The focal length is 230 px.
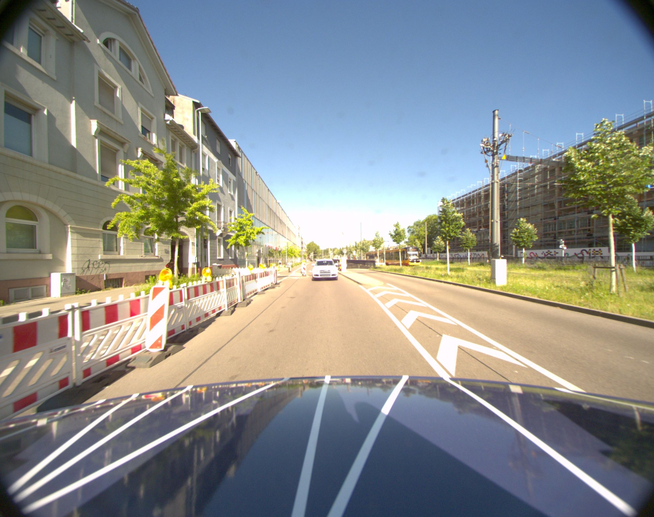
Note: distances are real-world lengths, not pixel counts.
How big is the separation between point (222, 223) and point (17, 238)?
666 inches

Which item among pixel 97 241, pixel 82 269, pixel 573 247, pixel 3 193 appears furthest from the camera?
pixel 573 247

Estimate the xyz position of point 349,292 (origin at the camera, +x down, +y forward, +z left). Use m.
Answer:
(1.56, 11.26, -1.04)

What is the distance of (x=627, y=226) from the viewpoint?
18.3 metres

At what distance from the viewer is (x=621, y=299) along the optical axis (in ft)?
24.3

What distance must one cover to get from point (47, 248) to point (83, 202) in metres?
2.46

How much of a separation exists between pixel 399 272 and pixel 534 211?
150ft

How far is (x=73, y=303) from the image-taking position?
8.72m

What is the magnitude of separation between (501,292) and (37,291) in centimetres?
1793

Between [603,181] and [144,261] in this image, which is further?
[144,261]

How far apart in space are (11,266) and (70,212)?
111 inches

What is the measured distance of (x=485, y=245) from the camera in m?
60.3

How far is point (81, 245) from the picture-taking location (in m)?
10.1

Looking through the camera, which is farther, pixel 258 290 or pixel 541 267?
pixel 541 267

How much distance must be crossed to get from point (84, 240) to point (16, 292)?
302 cm

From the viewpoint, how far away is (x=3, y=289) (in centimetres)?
772

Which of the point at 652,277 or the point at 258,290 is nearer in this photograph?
the point at 258,290

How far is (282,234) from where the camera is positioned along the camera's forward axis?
69.8m

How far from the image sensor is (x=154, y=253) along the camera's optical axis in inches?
582

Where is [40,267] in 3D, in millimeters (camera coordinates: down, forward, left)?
(263, 8744, 10967)

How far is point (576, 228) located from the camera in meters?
38.9

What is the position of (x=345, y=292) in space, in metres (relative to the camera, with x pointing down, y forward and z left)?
(1.54, 11.11, -0.83)

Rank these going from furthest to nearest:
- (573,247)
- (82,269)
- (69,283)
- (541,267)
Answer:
(573,247), (541,267), (82,269), (69,283)
